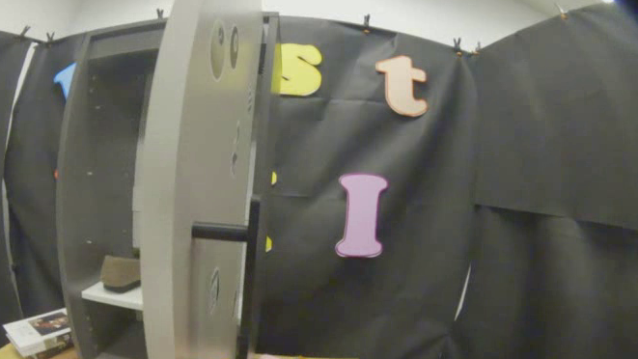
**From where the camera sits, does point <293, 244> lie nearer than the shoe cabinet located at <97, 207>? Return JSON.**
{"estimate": false}

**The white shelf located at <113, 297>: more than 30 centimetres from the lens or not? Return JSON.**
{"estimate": true}

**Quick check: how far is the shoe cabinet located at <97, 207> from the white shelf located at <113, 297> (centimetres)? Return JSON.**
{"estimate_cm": 23.3}

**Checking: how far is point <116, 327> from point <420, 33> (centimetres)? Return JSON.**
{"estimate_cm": 159.5}

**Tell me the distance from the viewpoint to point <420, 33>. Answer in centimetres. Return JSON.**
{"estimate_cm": 116.3}

